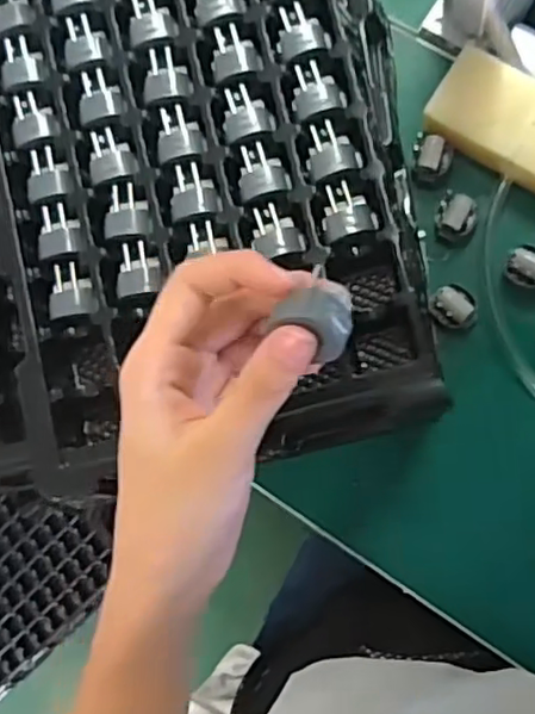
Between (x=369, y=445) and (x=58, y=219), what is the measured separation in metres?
0.22

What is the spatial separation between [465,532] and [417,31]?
319 mm

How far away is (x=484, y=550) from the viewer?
16.98 inches

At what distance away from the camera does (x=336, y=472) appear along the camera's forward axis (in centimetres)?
44.6

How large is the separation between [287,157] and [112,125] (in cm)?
9.6

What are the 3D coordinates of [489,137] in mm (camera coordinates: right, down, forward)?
(133, -129, 437)

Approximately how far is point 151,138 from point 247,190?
0.188 feet

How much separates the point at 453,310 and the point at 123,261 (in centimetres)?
18.9

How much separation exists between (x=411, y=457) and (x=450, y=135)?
0.20 m

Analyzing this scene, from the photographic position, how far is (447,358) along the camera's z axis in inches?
17.60

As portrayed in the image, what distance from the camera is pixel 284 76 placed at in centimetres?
37.8

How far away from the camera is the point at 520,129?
1.425 feet

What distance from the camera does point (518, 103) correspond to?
437 millimetres

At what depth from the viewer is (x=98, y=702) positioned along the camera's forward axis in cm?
29.5

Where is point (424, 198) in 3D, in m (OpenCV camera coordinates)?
(0.099, -0.096, 0.455)

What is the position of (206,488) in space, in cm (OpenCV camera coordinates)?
(-2.1, 4.7, 25.8)

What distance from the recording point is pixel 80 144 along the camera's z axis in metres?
0.40

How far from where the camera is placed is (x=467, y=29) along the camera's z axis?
457mm
